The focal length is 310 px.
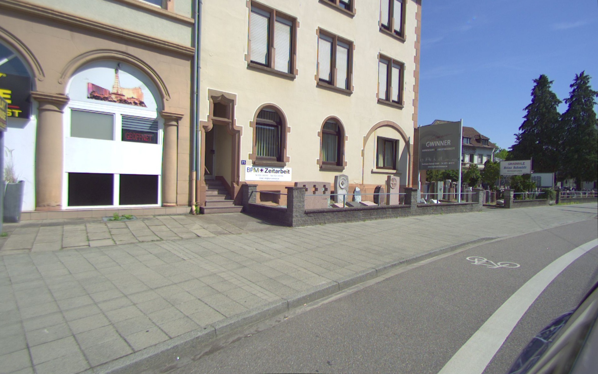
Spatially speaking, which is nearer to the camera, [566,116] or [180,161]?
[180,161]

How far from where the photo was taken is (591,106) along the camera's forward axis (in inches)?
1515

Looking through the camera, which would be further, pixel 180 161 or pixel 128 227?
pixel 180 161

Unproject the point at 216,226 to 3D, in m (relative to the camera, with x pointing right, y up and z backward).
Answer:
(-1.97, -1.04, -7.78)

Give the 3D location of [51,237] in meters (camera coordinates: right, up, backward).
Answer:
(-4.61, -0.99, -5.86)

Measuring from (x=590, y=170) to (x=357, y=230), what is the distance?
46.3m

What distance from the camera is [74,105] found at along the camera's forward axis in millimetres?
7986

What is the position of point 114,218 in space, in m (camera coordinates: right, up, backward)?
(-4.66, -0.87, -7.97)

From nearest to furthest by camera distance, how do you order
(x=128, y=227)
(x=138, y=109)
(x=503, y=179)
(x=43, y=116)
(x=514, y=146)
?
1. (x=128, y=227)
2. (x=43, y=116)
3. (x=138, y=109)
4. (x=503, y=179)
5. (x=514, y=146)

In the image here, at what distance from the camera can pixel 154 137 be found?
899cm

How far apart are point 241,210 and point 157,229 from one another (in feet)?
9.23

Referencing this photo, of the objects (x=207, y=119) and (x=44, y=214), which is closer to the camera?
(x=44, y=214)

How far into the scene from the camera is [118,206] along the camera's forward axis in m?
8.64

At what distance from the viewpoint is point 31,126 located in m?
7.43

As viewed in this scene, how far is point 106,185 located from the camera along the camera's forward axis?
27.7ft

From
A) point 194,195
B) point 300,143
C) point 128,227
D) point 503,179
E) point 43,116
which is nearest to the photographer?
point 128,227

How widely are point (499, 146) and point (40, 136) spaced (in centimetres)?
6789

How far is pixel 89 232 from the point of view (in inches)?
256

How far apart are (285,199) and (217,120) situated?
344 cm

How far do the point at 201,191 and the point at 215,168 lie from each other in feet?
2.91

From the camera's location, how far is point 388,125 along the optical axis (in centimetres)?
1541

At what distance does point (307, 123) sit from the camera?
1231 centimetres

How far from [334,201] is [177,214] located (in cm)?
551
